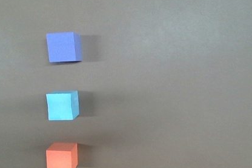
The span of the purple block near x=63, y=46 from edge to edge is 75 mm.
The span of the blue block near x=62, y=105 from edge to edge is 75 mm.
The purple block near x=63, y=46 is at a depth of 497 mm.
The blue block near x=62, y=105 sits 525 mm from the camera.
